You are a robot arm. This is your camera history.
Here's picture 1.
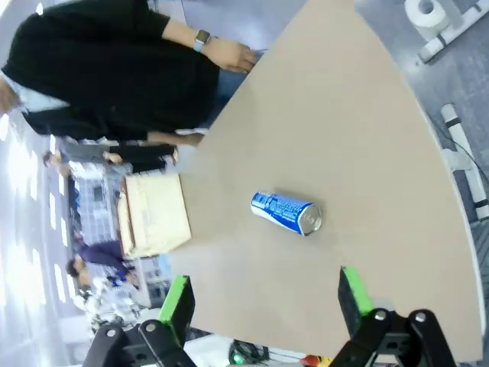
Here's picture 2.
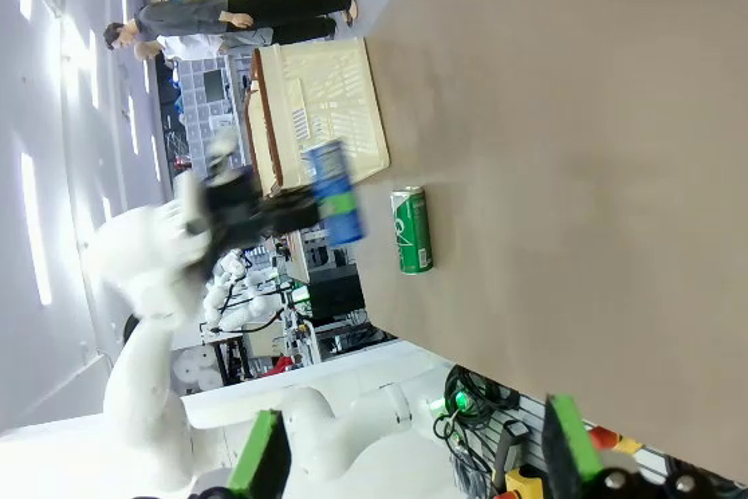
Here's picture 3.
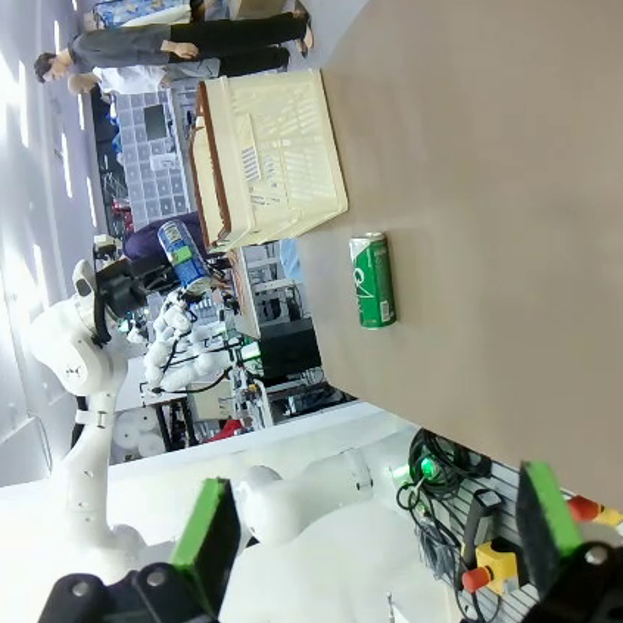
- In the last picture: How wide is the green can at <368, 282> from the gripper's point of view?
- I'd estimate 5.1 cm.
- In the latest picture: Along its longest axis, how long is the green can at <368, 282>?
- It's 13.1 cm long.
